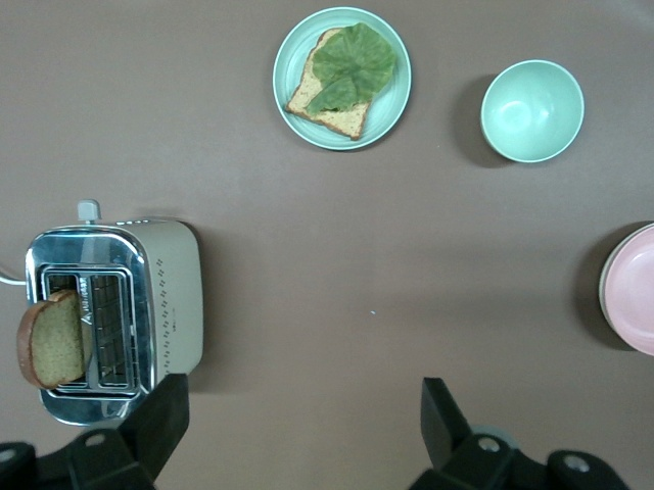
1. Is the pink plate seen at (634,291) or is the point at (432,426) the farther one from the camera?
The pink plate seen at (634,291)
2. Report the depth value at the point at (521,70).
~53.5 cm
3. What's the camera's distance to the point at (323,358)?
~64.0 cm
